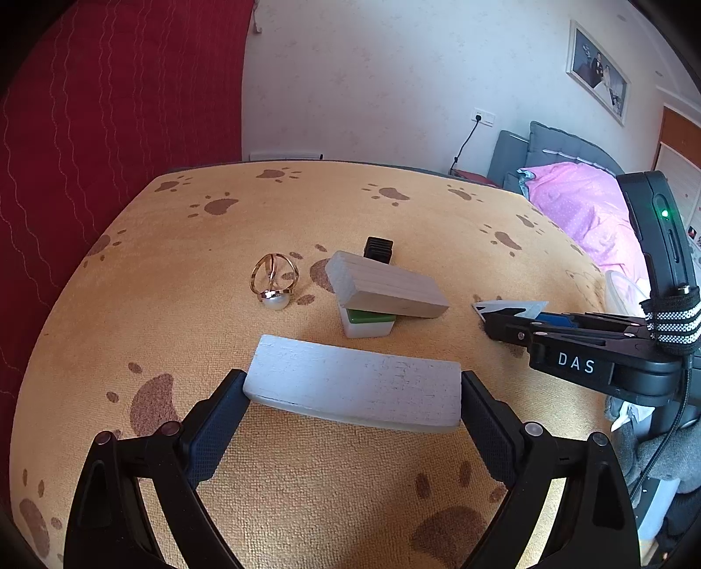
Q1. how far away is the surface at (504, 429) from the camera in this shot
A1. About 67 mm.

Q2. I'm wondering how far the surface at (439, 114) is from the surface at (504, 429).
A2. About 1685 mm.

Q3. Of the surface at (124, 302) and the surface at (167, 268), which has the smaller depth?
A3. The surface at (124, 302).

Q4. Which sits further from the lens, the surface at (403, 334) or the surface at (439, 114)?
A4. The surface at (439, 114).

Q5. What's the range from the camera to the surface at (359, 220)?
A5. About 274 mm.

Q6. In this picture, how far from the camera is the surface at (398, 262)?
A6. About 230 mm.

